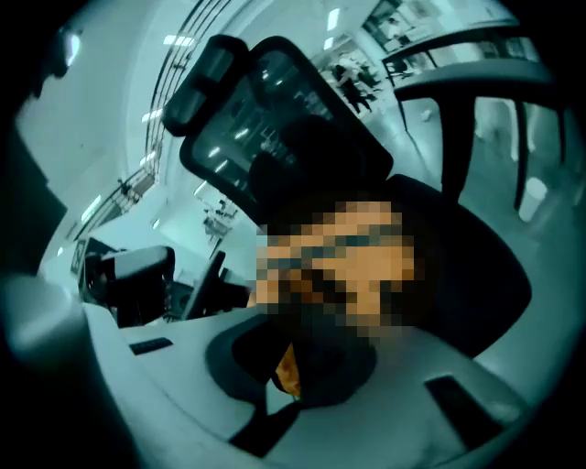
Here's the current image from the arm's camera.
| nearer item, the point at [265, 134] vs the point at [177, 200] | The point at [265, 134]. |
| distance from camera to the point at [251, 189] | 0.42 m. |
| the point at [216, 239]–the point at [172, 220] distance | 1.92 m. |
